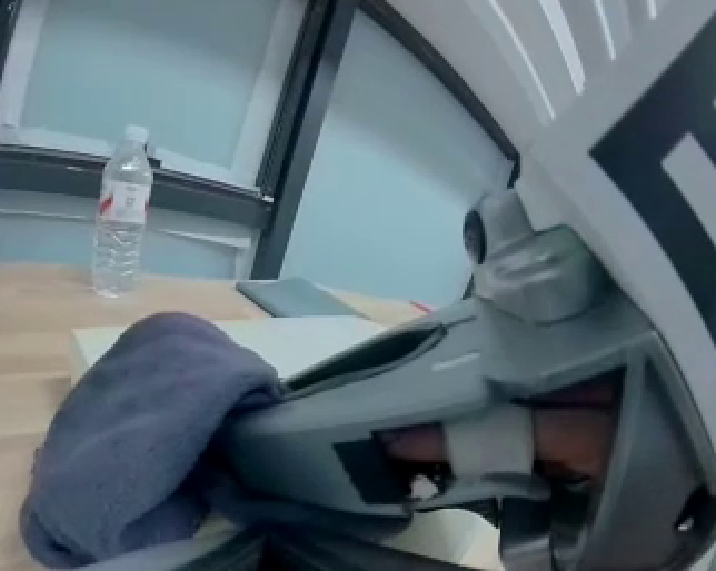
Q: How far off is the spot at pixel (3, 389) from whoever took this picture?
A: roughly 14.9 cm
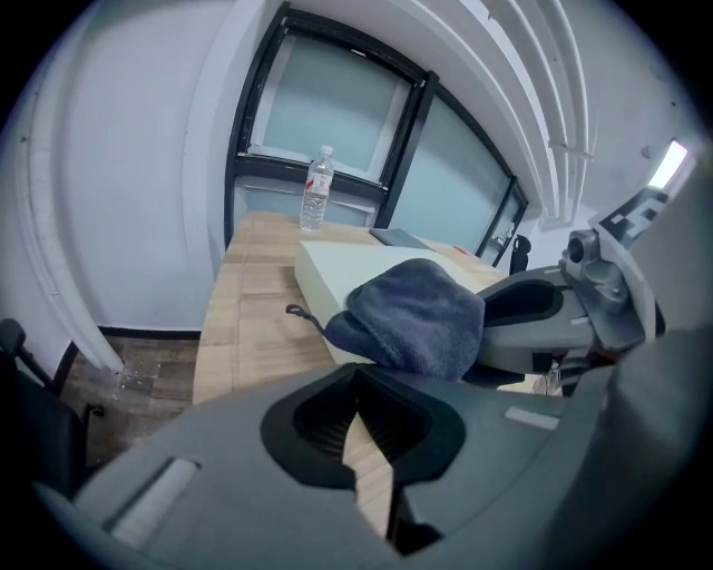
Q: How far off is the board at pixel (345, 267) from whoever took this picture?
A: roughly 19.2 cm
